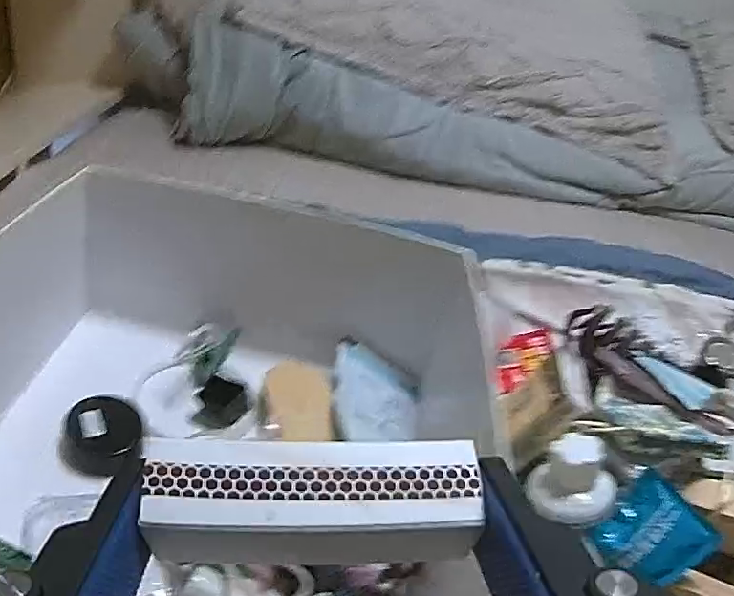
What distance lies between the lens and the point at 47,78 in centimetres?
87.8

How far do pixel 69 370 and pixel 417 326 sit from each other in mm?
238

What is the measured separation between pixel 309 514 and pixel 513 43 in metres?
0.864

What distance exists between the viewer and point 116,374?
1.192 ft

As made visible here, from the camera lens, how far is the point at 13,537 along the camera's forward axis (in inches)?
9.54

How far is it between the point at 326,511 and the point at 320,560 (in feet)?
0.046

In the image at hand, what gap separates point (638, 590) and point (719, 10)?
1360mm

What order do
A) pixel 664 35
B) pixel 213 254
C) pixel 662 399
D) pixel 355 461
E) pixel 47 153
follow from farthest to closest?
pixel 664 35 → pixel 47 153 → pixel 213 254 → pixel 662 399 → pixel 355 461

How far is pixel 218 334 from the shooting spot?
1.323ft

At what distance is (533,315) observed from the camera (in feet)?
1.647

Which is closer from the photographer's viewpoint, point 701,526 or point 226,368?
point 701,526

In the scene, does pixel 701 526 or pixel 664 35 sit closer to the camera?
pixel 701 526

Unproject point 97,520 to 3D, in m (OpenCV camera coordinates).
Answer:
(-0.044, 0.037, 0.085)

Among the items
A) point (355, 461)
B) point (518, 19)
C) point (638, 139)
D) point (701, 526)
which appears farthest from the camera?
point (518, 19)

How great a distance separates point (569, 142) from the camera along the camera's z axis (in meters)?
0.782

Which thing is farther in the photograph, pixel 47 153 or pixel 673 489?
pixel 47 153

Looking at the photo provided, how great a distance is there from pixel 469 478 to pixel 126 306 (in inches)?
14.17

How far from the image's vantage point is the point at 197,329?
40.6 cm

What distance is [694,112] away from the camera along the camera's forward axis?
87.5 cm

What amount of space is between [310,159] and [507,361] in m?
0.447

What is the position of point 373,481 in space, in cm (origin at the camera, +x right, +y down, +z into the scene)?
(0.2, 3.4, 10.6)

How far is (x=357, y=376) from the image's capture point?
37.8 centimetres

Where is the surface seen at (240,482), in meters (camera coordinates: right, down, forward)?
(-0.023, 0.034, 0.102)
